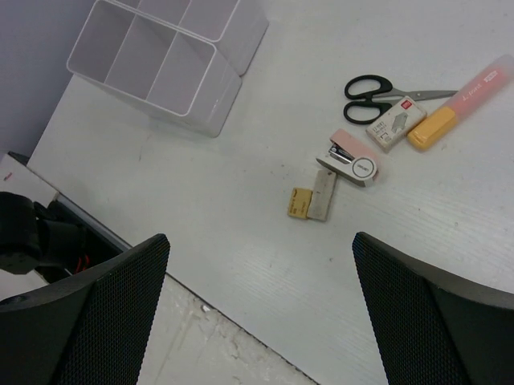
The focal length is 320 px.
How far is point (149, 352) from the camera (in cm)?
38.6
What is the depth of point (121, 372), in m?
0.101
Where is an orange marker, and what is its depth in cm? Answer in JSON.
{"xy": [432, 128], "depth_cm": 30.4}
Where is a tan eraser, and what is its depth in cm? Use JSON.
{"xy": [301, 202], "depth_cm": 34.6}
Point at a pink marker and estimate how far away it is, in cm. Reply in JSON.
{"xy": [481, 84], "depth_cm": 29.9}
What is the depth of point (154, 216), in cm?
43.8
